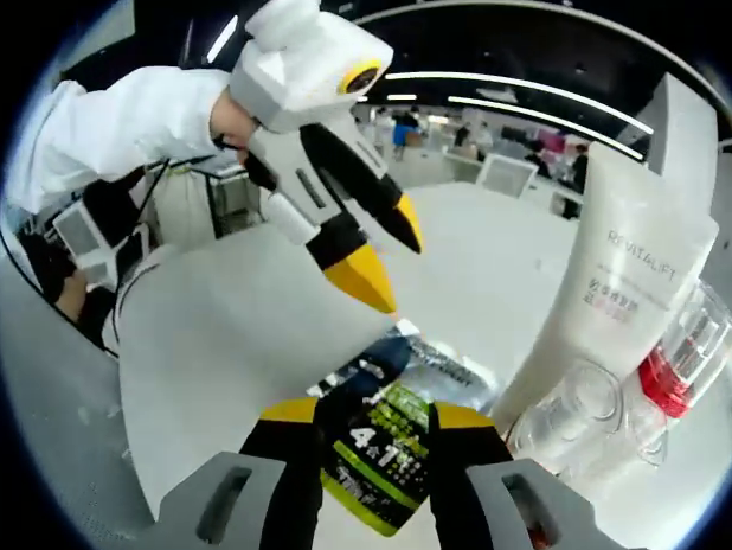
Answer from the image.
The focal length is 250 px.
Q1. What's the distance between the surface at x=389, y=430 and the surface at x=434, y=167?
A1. 258.7cm

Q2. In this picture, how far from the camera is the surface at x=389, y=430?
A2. 14.9cm

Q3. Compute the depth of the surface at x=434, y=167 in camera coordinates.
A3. 233.6cm

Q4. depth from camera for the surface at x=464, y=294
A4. 28.8cm

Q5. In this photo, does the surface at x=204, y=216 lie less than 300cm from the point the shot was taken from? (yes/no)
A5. yes

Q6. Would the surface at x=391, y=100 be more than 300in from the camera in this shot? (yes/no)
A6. no

